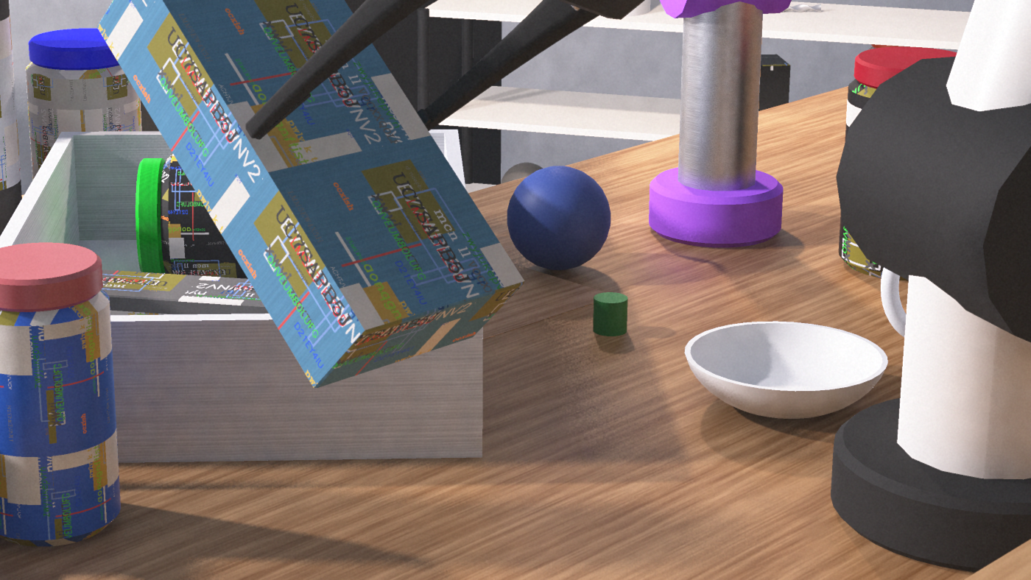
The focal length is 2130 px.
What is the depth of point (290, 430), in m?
1.066
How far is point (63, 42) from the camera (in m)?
1.423
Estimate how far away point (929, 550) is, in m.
0.959
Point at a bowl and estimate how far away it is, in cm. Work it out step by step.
Location: (785, 367)
Opposite edges: (691, 370), (884, 370)
Size in pixels = 884 - 691 = 193 px
Real size ≈ 10.2 cm
Distance from the camera = focal length × real size / size in pixels = 2130 × 10.2 / 193 = 112.6 cm
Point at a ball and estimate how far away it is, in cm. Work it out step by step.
Location: (558, 218)
Opposite edges: (546, 168), (571, 268)
Size in pixels = √((571 - 546)² + (268 - 168)²) = 103 px
Real size ≈ 6.5 cm
Distance from the camera = focal length × real size / size in pixels = 2130 × 6.5 / 103 = 134.4 cm
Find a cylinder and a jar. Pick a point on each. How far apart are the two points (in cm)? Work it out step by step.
Cylinder: at (610, 314), depth ≈ 124.9 cm
Jar: at (55, 397), depth ≈ 94.8 cm
Offset in the image plane ≈ 26.2 cm
Depth offset = 124.9 - 94.8 = 30.1 cm
Total distance = √(offset in the image plane² + depth offset²) = √(26.2² + 30.1²) = 39.9 cm
